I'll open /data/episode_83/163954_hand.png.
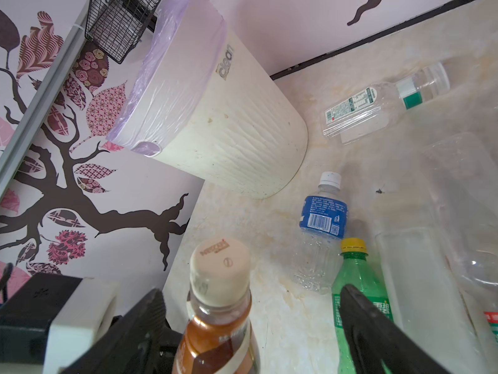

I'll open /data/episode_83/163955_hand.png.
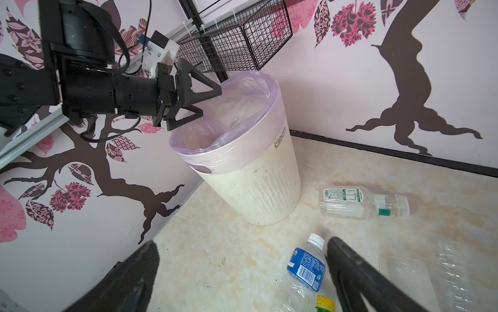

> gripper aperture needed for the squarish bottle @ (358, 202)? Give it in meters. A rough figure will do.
about 0.07 m
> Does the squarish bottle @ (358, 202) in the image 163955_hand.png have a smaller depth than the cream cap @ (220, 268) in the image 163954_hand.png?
no
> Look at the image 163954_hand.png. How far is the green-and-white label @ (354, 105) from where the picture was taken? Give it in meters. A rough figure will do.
about 0.32 m
